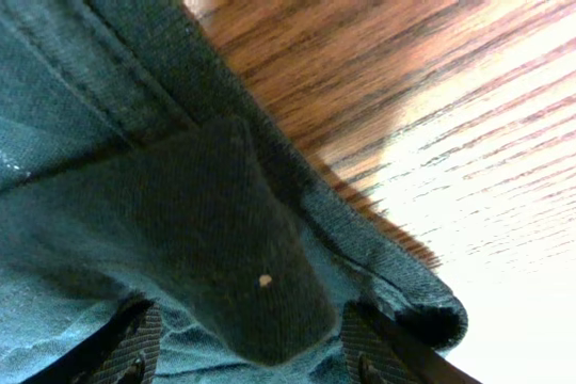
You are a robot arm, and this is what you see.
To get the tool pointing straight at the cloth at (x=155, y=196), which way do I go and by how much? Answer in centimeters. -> The offset is 1.8 centimetres to the left and 4.2 centimetres up.
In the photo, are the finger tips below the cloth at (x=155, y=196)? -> Yes.
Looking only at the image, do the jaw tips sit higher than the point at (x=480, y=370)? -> Yes.
